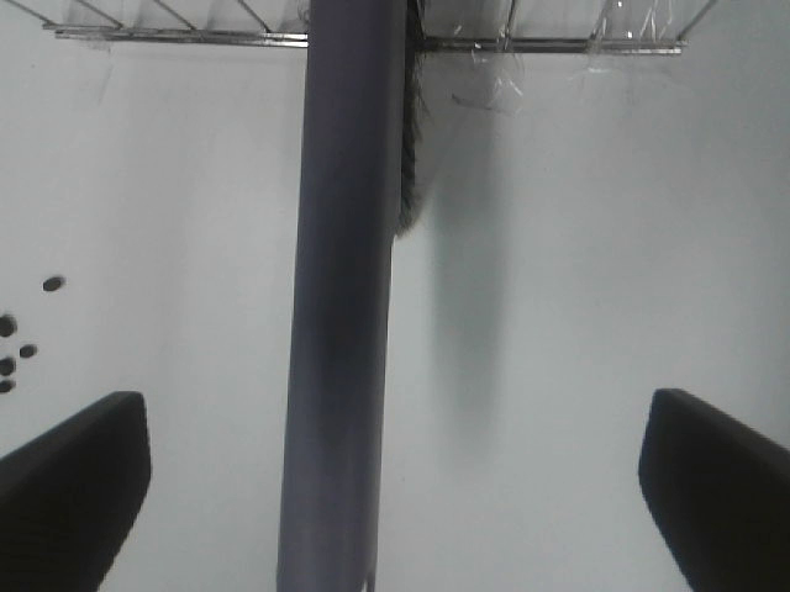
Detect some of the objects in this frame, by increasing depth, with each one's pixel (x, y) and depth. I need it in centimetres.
1. dark grey tube: [349, 197], 17.9 cm
2. metal wire rack: [602, 38], 27.6 cm
3. black bristle brush: [411, 206], 29.8 cm

